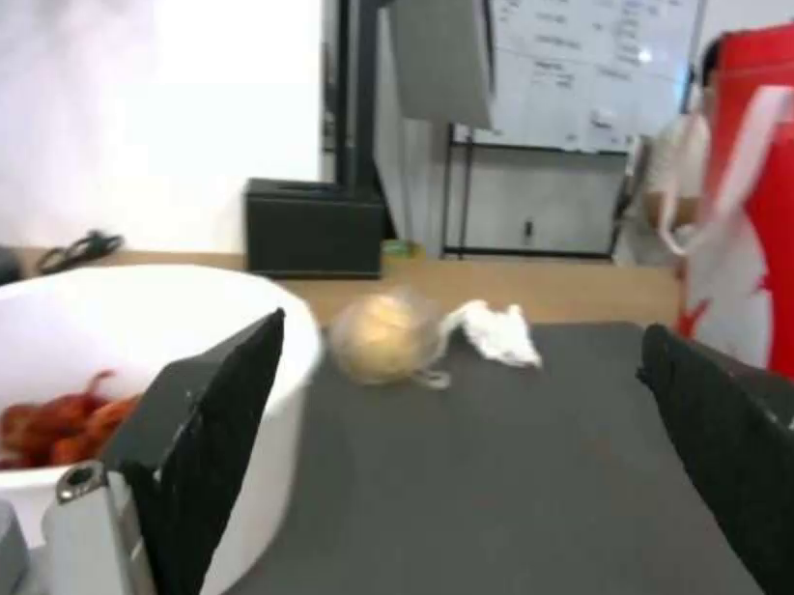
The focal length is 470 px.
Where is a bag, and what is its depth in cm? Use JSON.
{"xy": [788, 252], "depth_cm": 42.2}
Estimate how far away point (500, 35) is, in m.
2.910
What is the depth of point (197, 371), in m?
0.098
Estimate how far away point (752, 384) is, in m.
0.090
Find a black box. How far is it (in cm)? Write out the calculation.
Location: (308, 230)
Edge pixels: (245, 227), (382, 235)
Size in the image = sqrt((382 - 245)^2 + (235 - 227)^2) = 137 px
Actual size: about 19.6 cm
Distance from the camera = focal length * actual size / size in the image = 470 * 19.6 / 137 = 67.2 cm
